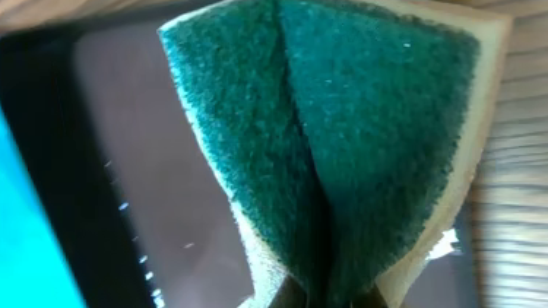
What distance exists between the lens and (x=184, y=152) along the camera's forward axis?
0.23 metres

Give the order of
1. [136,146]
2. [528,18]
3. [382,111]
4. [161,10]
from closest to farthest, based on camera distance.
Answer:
[382,111], [528,18], [161,10], [136,146]

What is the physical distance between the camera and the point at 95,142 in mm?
248

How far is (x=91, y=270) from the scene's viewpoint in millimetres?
249

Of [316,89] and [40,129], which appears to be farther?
[40,129]

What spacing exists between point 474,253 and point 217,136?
6.28 inches

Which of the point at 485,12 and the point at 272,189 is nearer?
the point at 272,189

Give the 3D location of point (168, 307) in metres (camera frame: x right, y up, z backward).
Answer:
(-0.059, -0.087, -0.286)

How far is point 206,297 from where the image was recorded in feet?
0.89

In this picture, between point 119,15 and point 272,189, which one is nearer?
point 272,189

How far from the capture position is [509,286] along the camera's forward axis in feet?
0.67

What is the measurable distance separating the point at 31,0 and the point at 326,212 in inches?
8.41

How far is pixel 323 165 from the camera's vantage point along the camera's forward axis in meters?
0.09

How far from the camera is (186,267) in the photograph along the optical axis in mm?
268

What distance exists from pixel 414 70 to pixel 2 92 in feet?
0.63

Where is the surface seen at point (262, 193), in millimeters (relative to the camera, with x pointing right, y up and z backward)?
(-2, -7, -85)

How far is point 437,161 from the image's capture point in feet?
0.25

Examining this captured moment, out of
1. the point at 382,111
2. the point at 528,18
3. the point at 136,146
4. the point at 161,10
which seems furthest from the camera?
the point at 136,146

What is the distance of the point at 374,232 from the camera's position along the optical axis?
8.1 cm

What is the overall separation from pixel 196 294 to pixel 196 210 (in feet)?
0.18

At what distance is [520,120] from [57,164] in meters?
0.20

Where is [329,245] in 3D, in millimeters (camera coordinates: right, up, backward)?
(10, -16, -84)
